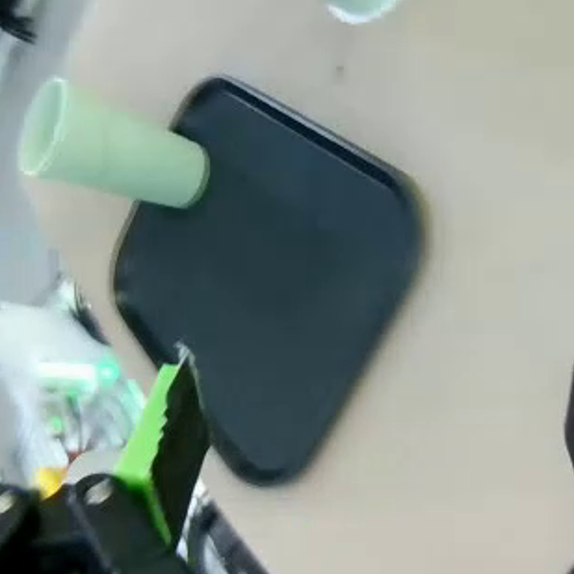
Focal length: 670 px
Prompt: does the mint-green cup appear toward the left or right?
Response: Left.

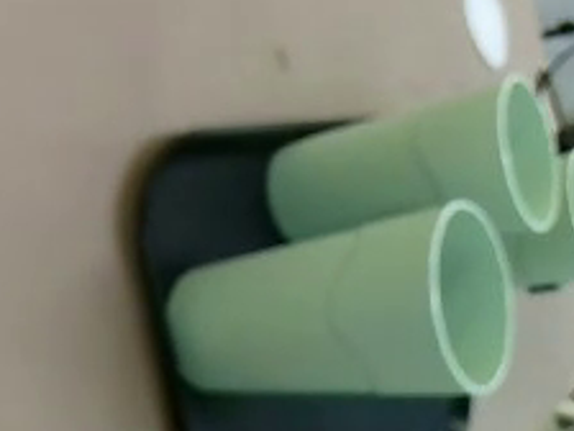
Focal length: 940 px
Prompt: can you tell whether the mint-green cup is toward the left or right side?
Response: Right.

